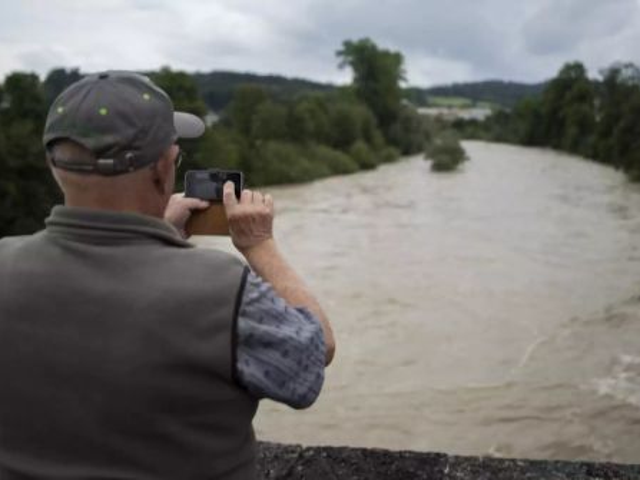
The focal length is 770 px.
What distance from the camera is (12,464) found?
122cm

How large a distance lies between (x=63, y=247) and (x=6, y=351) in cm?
18

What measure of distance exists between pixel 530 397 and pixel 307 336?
8948mm

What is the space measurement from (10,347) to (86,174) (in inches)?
11.3

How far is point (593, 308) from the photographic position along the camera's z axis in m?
13.3

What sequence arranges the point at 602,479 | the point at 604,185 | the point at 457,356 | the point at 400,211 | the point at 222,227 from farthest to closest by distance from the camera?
the point at 604,185
the point at 400,211
the point at 457,356
the point at 602,479
the point at 222,227

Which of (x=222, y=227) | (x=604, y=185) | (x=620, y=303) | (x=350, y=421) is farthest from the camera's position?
(x=604, y=185)

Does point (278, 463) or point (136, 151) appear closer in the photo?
point (136, 151)

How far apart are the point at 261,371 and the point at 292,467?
1428 mm

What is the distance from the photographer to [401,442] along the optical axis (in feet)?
27.9

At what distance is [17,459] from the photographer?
1223 millimetres

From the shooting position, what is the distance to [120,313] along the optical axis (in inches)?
44.1

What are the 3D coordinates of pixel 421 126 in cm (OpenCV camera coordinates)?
(742, -826, 5594)

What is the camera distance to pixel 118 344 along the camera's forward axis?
1128 millimetres

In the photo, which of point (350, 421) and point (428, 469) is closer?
point (428, 469)

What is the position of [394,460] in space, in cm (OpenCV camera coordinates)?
(24, 72, 250)

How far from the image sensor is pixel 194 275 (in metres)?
1.11

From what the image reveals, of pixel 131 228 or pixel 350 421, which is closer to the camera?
pixel 131 228

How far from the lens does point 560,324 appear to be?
1243 cm

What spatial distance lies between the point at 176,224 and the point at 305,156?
1414 inches

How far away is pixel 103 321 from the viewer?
1.13 meters

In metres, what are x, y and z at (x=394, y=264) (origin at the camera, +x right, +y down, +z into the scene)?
(1.64, 0.54, 16.91)

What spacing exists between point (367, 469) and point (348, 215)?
2195cm
